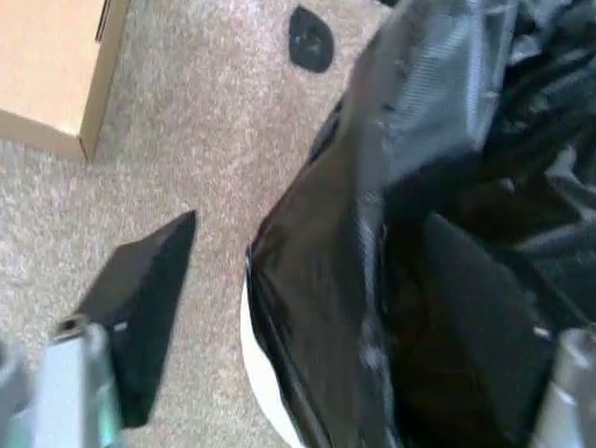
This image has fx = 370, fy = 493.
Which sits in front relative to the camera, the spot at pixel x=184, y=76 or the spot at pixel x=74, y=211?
the spot at pixel x=74, y=211
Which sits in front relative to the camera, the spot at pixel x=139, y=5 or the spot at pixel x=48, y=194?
the spot at pixel x=48, y=194
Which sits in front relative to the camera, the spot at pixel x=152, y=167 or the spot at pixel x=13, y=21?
the spot at pixel x=13, y=21
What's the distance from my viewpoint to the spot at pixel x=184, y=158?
375 mm
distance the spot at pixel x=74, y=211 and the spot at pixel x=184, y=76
149 mm
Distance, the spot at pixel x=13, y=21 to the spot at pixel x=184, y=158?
159 mm
